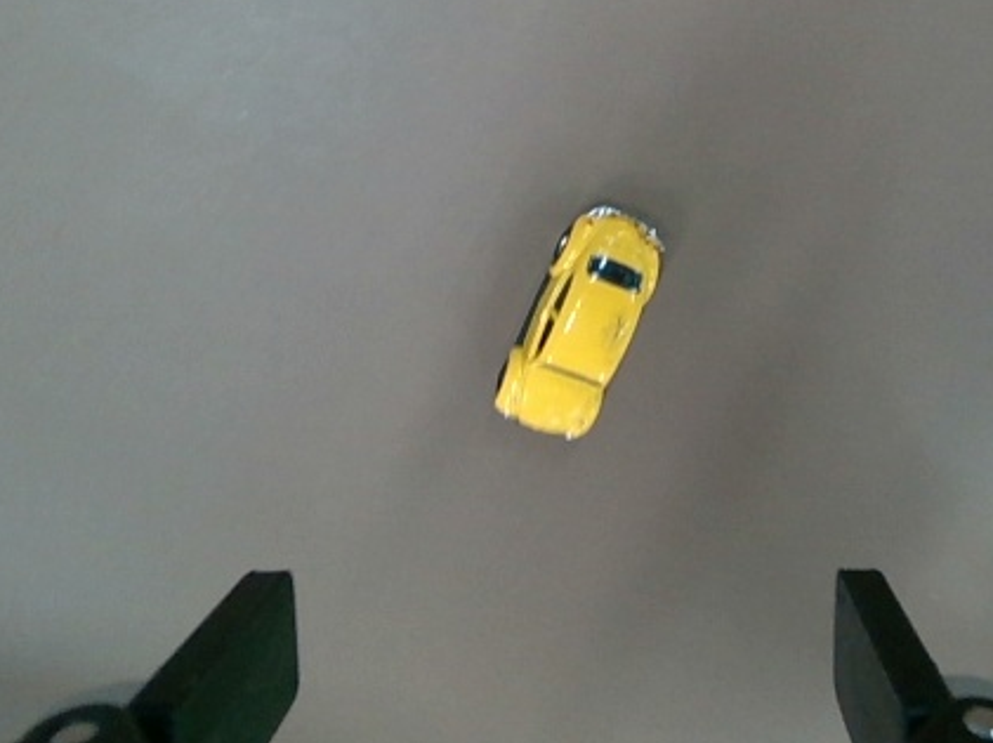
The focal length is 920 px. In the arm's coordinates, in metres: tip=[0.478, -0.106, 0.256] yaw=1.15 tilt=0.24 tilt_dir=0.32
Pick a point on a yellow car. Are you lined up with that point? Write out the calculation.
Yellow car: at (562, 362)
Going straight down, the gripper lands at: (507, 230)
Offset right in the image ≈ 0.020 m
Offset up in the image ≈ -0.051 m
Image right, in the arm's axes = (cos(yaw), sin(yaw)) = (cos(1.15), sin(1.15)) = (0.408, 0.913)
Image up, in the arm's axes = (-sin(yaw), cos(yaw)) = (-0.913, 0.408)
Move = offset right * image right + offset up * image up = 0.020 * (0.408, 0.913) + (-0.051) * (-0.913, 0.408) = (0.055, -0.003) m
Target = tip + move = (0.478, -0.106) + (0.055, -0.003) = (0.533, -0.109) m
Length of the move = sqrt(0.055^2 + (-0.003)^2) = 0.055 m
Lined up (within 0.02 m)? 0.055 >= 0.02, so no
